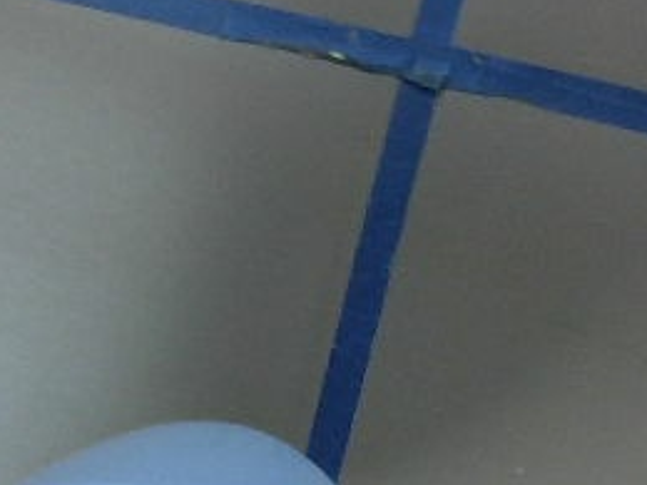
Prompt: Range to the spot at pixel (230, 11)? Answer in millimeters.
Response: 283

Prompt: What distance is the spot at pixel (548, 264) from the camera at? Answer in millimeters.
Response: 287

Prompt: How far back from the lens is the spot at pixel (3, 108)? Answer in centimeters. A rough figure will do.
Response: 28

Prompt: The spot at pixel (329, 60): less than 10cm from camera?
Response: No.

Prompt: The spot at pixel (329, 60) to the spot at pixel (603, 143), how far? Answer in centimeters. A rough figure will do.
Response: 7

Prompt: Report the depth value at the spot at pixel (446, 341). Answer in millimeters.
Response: 288

